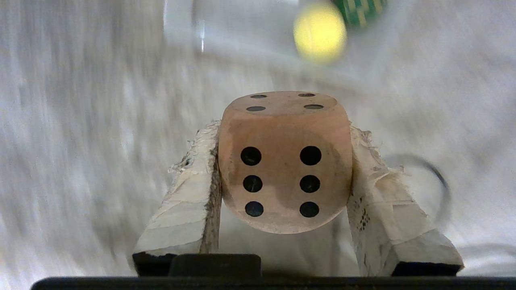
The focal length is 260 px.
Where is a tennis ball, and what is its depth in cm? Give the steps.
Position in the image: (319, 27)
Edge pixels: (294, 40), (345, 27)
Size in pixels = √((345 − 294)² + (40 − 27)²) = 53 px
Actual size ≈ 6.3 cm
Depth = focal length × actual size / size in pixels = 260 × 6.3 / 53 = 30.9 cm
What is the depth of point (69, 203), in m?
0.535
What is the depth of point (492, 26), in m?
0.355
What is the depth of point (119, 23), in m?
0.377
